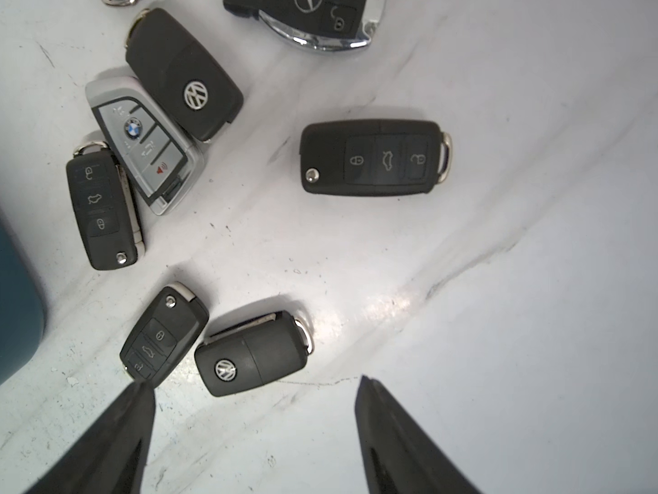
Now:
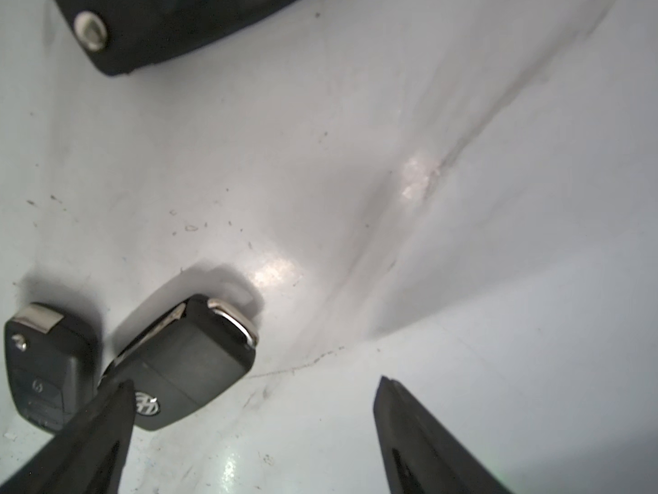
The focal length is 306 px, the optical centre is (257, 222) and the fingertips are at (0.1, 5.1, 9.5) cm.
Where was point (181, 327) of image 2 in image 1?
[276, 324]
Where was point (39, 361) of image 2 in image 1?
[173, 318]
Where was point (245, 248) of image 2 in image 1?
[322, 293]
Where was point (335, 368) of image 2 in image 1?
[347, 392]
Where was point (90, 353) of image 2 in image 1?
[203, 325]
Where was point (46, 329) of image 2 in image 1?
[188, 299]
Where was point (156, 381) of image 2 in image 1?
[244, 355]
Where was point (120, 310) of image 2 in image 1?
[226, 306]
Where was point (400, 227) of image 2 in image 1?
[409, 311]
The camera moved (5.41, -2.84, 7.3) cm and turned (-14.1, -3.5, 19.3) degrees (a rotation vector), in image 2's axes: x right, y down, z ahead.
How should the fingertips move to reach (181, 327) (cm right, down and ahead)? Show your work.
Same point in image 1: (276, 324)
Lens distortion: small
Corrected for the turn = (276, 324) rotated by (14.1, 3.5, -19.3) degrees = (313, 233)
Shift in x = 313 - 181 = 132 px
Pixels from centre = 313 - 257 = 56 px
Depth = (focal length * move right - pixels from centre * move ahead) / shift = (306 * 5.41 - 56 * 7.3) / 132 = (1655.46 - 408.8) / 132 = 1246.66 / 132 = 9.4 cm
Right of the camera ~ -2.4 cm
Down from the camera ~ 3.0 cm
From the fingertips = (right, down, depth) - fingertips = (-2.4, 3.0, 9.4) - (0.1, 5.1, 9.5) = (-2.5, -2.1, -0.1) cm
Between the fingers? no
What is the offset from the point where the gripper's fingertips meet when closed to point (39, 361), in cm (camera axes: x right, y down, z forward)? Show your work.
Same point in image 1: (173, 318)
Lens distortion: small
Corrected for the turn = (173, 318) rotated by (14.1, 3.5, -19.3) degrees = (218, 258)
Shift in x = 218 - 39 = 179 px
Pixels from centre = 218 - 257 = -39 px
Depth = (focal length * move right - pixels from centre * move ahead) / shift = (306 * 5.41 - (-39) * 7.3) / 179 = (1655.46 - (-284.7)) / 179 = 1940.16 / 179 = 10.8 cm
Right of the camera ~ -7.7 cm
Down from the camera ~ 4.6 cm
From the fingertips = (right, down, depth) - fingertips = (-7.7, 4.6, 10.8) - (0.1, 5.1, 9.5) = (-7.8, -0.5, 1.3) cm
Between the fingers? no
